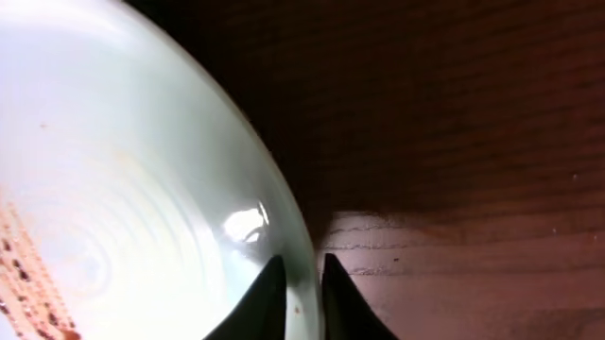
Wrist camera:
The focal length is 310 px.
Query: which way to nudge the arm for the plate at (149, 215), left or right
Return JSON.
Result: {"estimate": "left"}
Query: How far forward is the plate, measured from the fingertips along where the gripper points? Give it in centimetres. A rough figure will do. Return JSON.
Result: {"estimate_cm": 2}
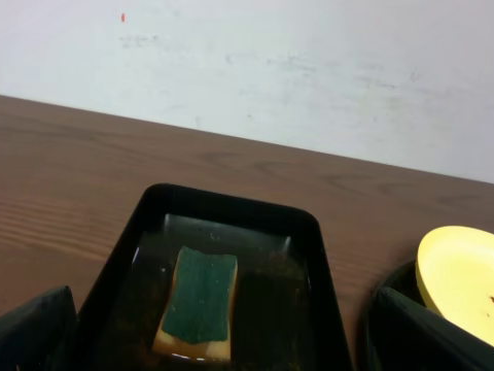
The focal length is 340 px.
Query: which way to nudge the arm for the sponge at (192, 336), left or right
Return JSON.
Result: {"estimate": "left"}
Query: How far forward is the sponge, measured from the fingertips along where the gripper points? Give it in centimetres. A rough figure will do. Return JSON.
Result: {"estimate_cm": 11}
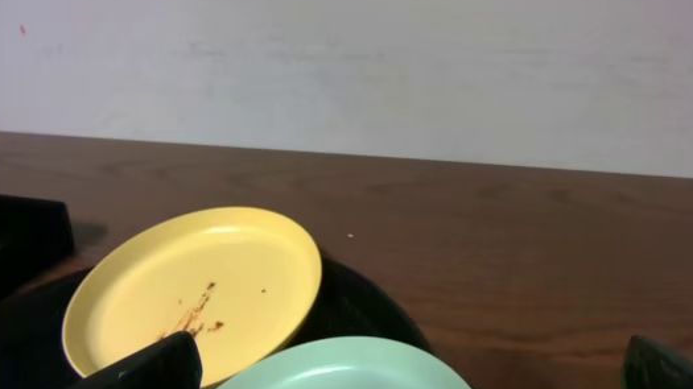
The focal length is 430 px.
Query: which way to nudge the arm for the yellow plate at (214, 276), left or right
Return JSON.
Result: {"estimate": "left"}
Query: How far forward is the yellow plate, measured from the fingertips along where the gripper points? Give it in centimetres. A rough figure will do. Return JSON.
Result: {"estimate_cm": 24}
